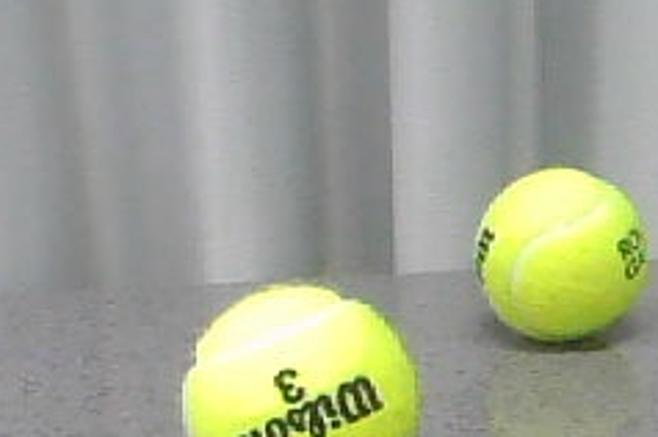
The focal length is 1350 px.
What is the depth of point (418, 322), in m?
0.588
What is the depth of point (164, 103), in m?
0.648
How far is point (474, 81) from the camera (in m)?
0.647
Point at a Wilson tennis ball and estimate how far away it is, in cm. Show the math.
Position in the image: (559, 236)
Edge pixels: (485, 291), (638, 215)
Span in the image = sqrt((638 - 485)**2 + (291 - 215)**2) = 171 px
Physical span ~ 6.5 cm
Depth = focal length * physical span / span in the image = 1350 * 6.5 / 171 = 51.3 cm
